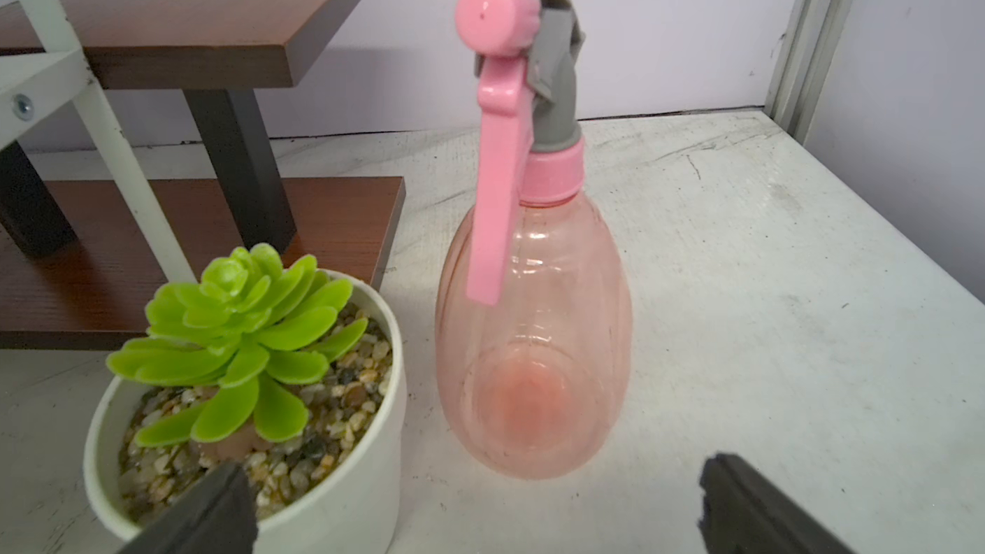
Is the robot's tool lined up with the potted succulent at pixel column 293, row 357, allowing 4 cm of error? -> No.
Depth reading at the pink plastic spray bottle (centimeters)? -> 16.0 cm.
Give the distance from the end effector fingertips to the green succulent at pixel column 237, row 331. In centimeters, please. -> 7.6 cm.
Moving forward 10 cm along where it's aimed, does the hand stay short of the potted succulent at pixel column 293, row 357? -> No.
